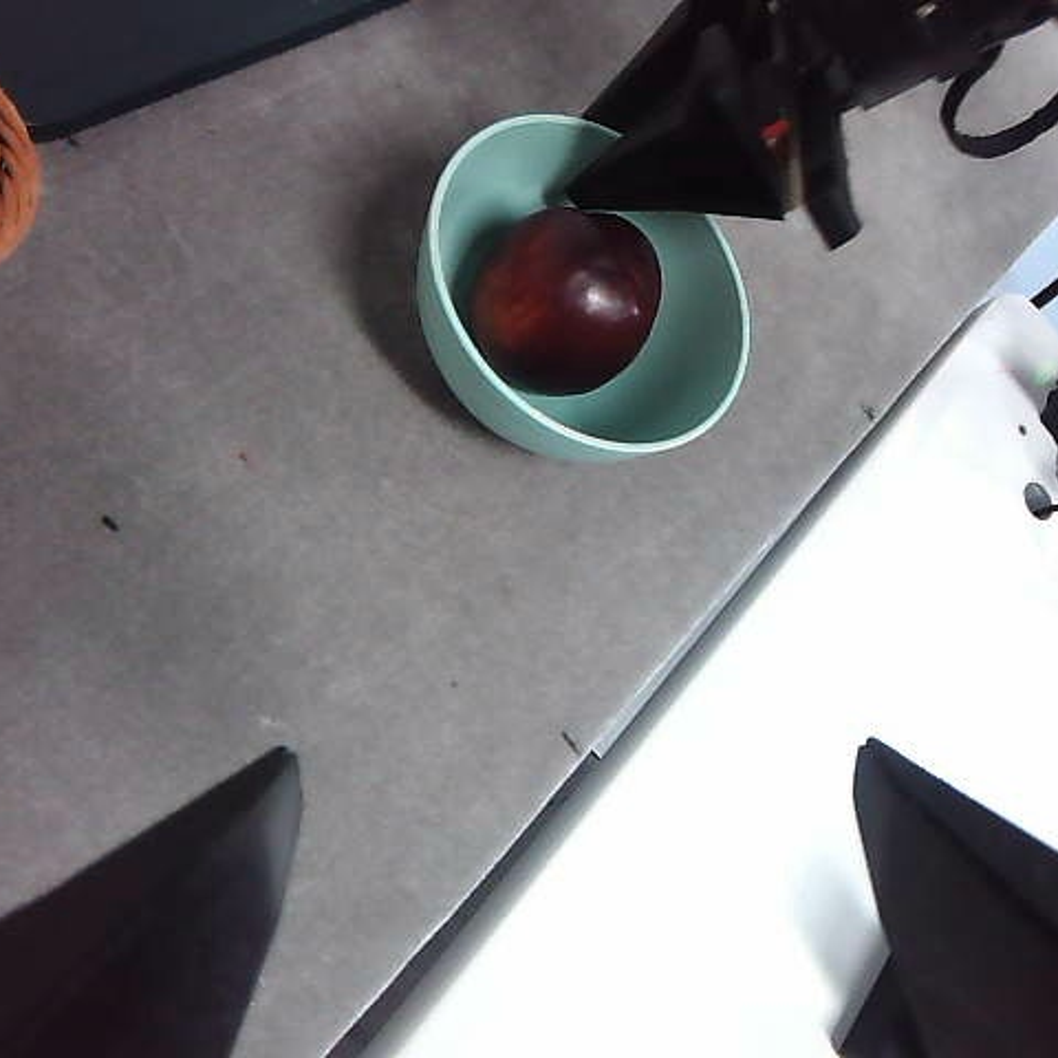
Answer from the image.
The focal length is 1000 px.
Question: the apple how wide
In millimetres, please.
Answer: Best guess: 61 millimeters.

